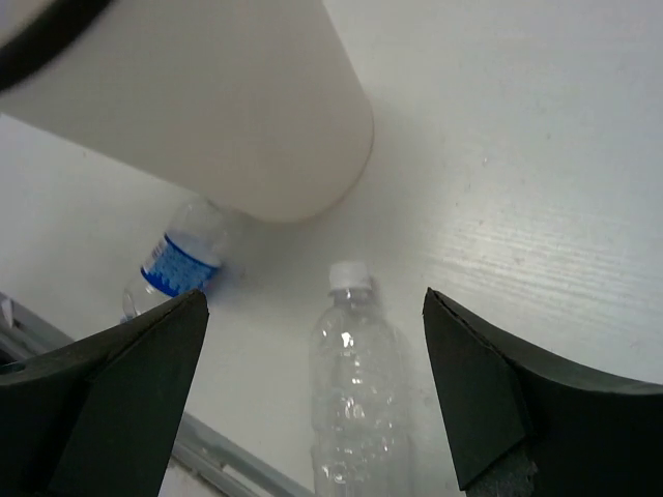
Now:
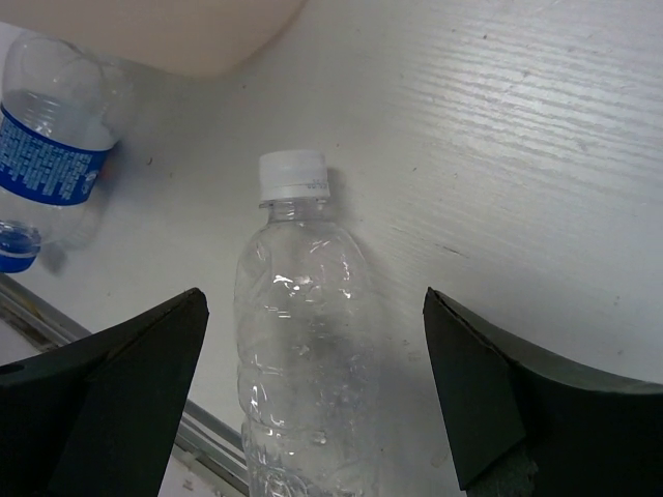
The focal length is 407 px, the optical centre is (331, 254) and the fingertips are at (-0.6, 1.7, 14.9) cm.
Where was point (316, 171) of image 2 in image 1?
[363, 274]
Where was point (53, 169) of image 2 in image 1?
[188, 276]
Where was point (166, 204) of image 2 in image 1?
[254, 305]
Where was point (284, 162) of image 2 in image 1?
[345, 268]
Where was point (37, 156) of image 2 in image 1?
[182, 268]
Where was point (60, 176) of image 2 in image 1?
[190, 281]
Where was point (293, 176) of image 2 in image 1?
[350, 276]
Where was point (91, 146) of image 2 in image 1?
[210, 263]
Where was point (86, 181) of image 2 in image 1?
[203, 286]
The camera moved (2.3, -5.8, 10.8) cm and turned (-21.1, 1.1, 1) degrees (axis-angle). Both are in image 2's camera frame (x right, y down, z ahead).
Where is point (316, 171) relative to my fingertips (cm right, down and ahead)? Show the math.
In image 1: (363, 274)
Lens distortion: small
With the camera's turn undone = (363, 274) rotated by (21.1, -1.1, -1) degrees = (356, 119)
Parallax in y = 119 - 171 = -52 px
Pixels from centre = 119 - 254 = -135 px
Depth = (focal length * move down - pixels from centre * move ahead) / parallax = (407 * (-5.8) - (-135) * 10.8) / (-52) = (-2360.6 - (-1458)) / (-52) = -902.6 / (-52) = 17.4 cm
Right of the camera = (x - centre x) * depth / focal length = (316 - 331) * 17.4 / 407 = -0.6 cm
Down from the camera = (y - centre y) * depth / focal length = (171 - 254) * 17.4 / 407 = -3.5 cm
Offset = (right, down, depth) - fingertips = (-0.6, -3.5, 17.4) - (-0.6, 1.7, 14.9) = (0.0, -5.2, 2.5) cm
Between the fingers? no
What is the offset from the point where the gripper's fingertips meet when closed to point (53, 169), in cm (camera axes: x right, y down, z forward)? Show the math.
In image 1: (188, 276)
Lens distortion: small
With the camera's turn undone = (188, 276) rotated by (21.1, -1.1, -1) degrees = (171, 124)
Parallax in x = 171 - 53 = 118 px
Pixels from centre = 171 - 331 = -160 px
Depth = (focal length * move right - pixels from centre * move ahead) / parallax = (407 * 2.3 - (-160) * 10.8) / 118 = (936.1 - (-1728)) / 118 = 2664.1 / 118 = 22.6 cm
Right of the camera ~ -15.7 cm
Down from the camera ~ -4.8 cm
Offset = (right, down, depth) - fingertips = (-15.7, -4.8, 22.6) - (-0.6, 1.7, 14.9) = (-15.1, -6.5, 7.7) cm
Between the fingers? no
